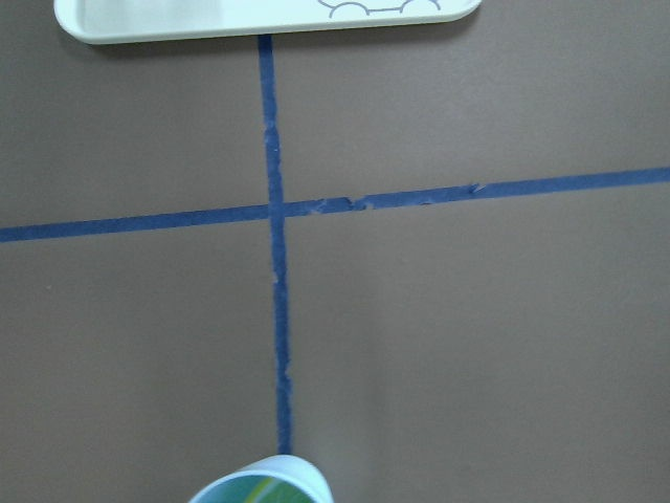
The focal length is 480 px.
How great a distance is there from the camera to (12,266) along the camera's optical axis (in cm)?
32.0

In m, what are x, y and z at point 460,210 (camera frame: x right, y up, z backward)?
(0.080, 0.026, -0.314)

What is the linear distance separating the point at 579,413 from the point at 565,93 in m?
0.206

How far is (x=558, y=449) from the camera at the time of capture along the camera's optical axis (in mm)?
284

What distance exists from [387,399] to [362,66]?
22.3 centimetres

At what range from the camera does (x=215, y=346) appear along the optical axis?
304 mm

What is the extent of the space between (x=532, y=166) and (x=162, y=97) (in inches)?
10.07

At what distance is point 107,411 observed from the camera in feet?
0.983

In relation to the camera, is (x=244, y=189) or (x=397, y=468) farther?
(x=244, y=189)

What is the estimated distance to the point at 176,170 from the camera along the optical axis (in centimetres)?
32.7

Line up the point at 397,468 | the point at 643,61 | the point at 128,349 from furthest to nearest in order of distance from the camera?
the point at 643,61 > the point at 128,349 > the point at 397,468

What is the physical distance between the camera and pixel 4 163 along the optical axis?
334mm

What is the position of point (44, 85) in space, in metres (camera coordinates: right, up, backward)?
(-0.208, 0.117, -0.344)

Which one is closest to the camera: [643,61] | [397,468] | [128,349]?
[397,468]

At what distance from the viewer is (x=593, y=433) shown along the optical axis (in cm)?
28.5

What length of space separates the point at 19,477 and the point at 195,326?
0.139 meters

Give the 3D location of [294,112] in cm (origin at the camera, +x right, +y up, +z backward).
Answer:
(-2.9, 9.4, -33.2)

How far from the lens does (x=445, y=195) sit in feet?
1.038

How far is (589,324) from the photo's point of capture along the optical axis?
0.297 metres

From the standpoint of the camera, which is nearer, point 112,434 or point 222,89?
point 112,434

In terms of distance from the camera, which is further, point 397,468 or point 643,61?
point 643,61

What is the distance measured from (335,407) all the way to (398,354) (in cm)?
5.0

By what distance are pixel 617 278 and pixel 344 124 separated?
200 mm
